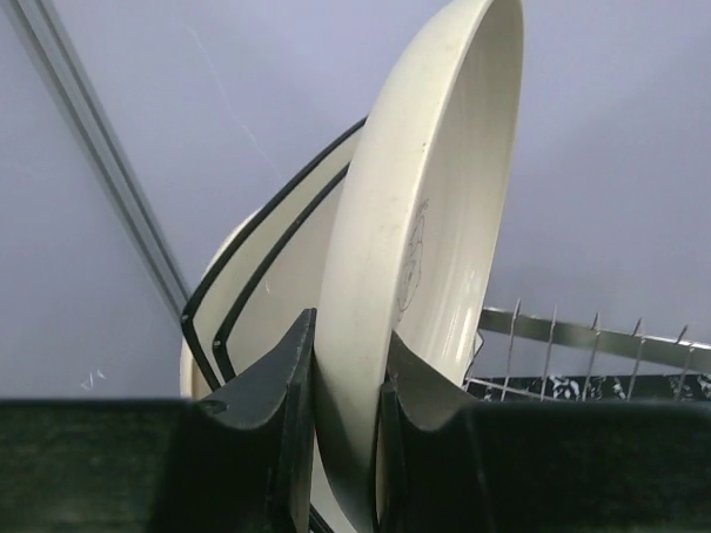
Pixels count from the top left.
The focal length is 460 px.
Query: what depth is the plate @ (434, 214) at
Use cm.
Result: approximately 20.9 centimeters
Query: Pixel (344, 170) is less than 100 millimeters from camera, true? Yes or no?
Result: no
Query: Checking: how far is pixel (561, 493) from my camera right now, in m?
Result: approximately 0.031 meters
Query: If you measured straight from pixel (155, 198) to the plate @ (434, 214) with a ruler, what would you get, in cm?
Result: approximately 49.5 centimeters
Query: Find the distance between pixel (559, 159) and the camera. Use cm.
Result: approximately 51.8 centimeters
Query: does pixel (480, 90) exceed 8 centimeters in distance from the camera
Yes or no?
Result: yes
